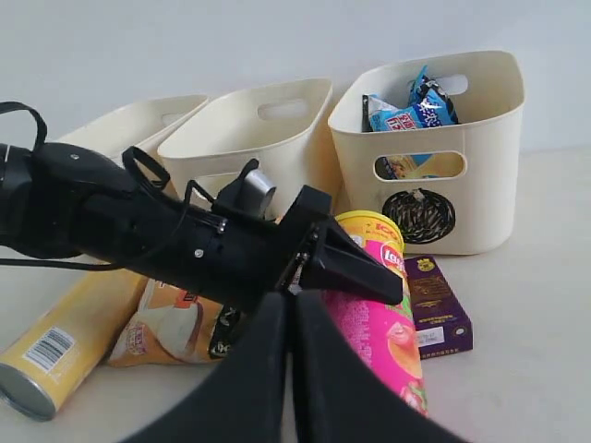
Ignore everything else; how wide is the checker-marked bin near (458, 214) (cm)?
Around 15.7 cm
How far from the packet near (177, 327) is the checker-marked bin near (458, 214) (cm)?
Around 27.6 cm
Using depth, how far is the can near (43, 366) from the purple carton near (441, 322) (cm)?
Around 31.6 cm
